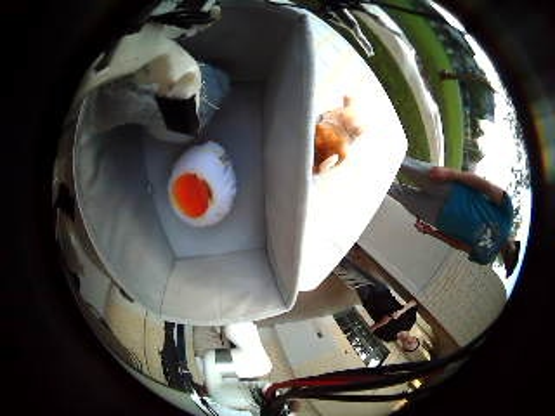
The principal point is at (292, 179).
closest to cam between the spot at pixel (184, 179) and the spot at pixel (262, 196)? Answer: spot at pixel (184, 179)
From where this photo was taken, how far away is the spot at pixel (283, 245) in cm? No need to be exact. Number only. Answer: 15
Which is farther away in this picture, the spot at pixel (271, 97) or the spot at pixel (233, 292)? Answer: spot at pixel (233, 292)
Along the viewing direction, how far away is the spot at pixel (182, 179) in cm? No need to be exact. Number only. Answer: 13
How far away does the spot at pixel (300, 139) sit from the point where this was shot in cm? No need to be exact. Number only. Answer: 8
dist the spot at pixel (271, 97) to the spot at pixel (300, 139) in cm? No need to be exact. Number only. Answer: 10
distance from the spot at pixel (283, 245) to the spot at pixel (182, 179) in cm? No need to be exact. Number only. Answer: 15
Please give distance of the spot at pixel (233, 292) from the spot at pixel (262, 196). In cm, please. No need to be exact. Number only. Answer: 18
